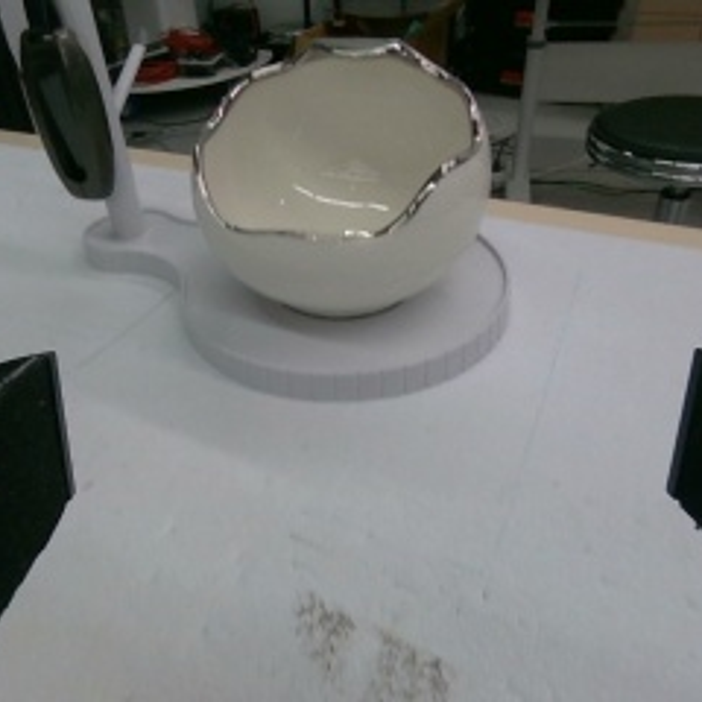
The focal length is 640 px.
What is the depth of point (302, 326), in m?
0.300
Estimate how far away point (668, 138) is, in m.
1.051
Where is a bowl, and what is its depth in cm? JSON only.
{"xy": [340, 153], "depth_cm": 33.7}
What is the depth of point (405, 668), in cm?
18.2
